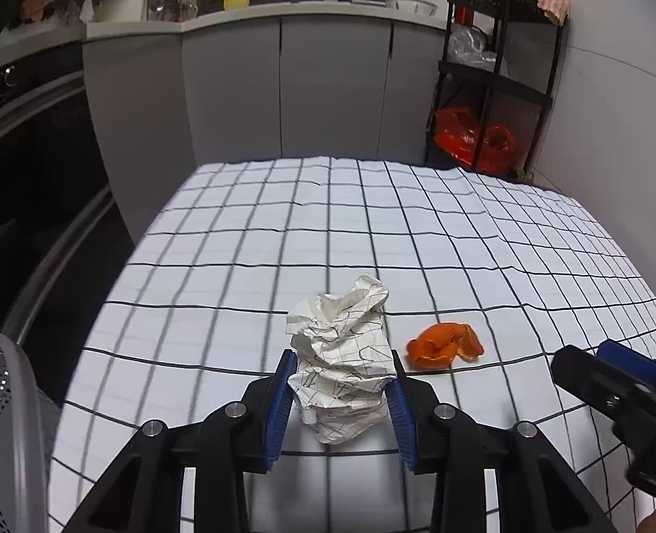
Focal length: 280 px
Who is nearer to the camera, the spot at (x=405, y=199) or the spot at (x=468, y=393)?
The spot at (x=468, y=393).
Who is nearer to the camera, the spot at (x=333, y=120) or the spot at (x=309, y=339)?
The spot at (x=309, y=339).
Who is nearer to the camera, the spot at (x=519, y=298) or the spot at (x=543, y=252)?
The spot at (x=519, y=298).
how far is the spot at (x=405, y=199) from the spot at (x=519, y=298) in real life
Around 16.6 cm.
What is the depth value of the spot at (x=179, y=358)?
Around 15.8 cm.
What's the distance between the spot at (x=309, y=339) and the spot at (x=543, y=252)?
Around 29.7 cm.
